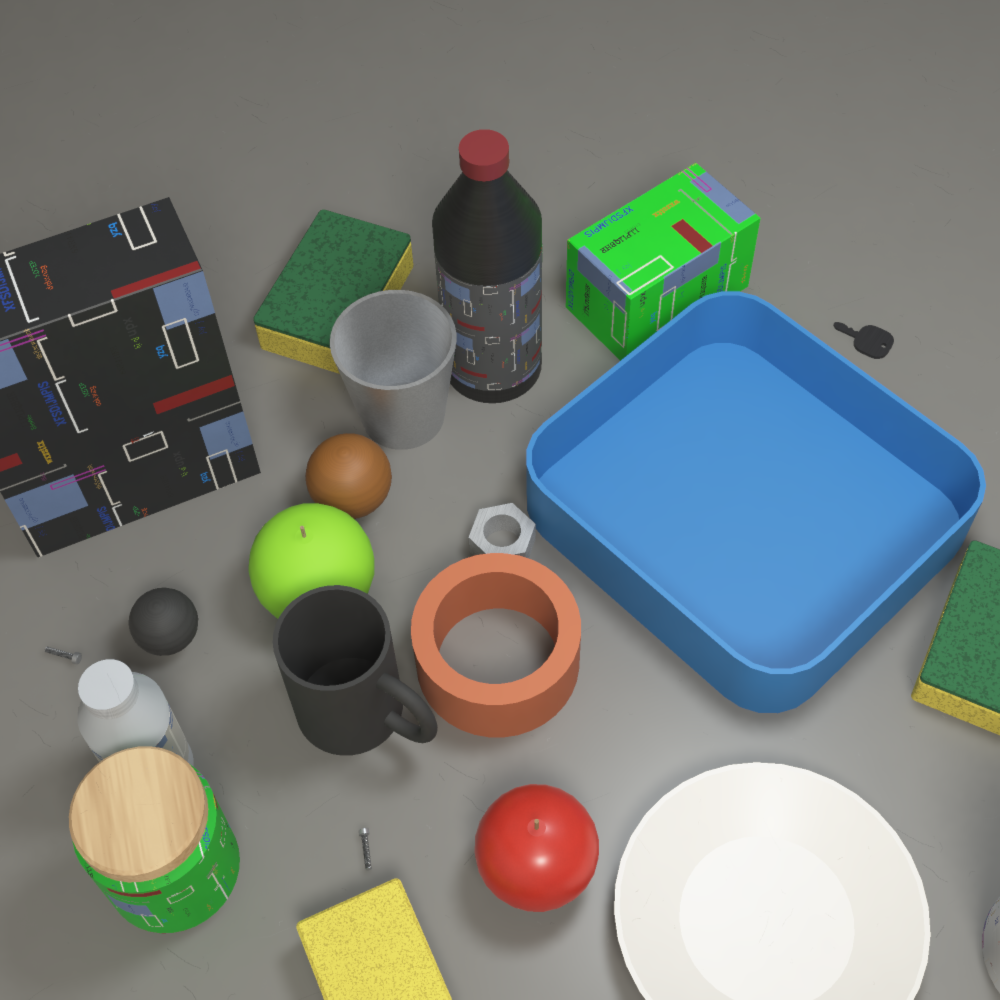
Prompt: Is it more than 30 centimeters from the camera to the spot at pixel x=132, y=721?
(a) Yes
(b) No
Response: (a)

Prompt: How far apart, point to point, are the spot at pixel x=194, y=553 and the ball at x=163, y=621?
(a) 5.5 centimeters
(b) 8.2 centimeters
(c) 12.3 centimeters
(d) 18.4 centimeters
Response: (b)

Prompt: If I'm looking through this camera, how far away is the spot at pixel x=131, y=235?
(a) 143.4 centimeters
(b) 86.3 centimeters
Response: (b)

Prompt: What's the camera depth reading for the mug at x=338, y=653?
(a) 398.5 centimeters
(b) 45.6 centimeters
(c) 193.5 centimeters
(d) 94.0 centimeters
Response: (d)

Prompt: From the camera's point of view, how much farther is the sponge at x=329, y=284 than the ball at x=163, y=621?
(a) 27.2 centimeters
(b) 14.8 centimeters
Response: (b)

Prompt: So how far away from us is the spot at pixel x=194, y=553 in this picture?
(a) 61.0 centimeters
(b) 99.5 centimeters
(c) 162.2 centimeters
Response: (b)

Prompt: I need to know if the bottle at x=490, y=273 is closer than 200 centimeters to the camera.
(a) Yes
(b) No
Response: (a)

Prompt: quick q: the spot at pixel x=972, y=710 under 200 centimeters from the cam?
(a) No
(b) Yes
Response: (b)

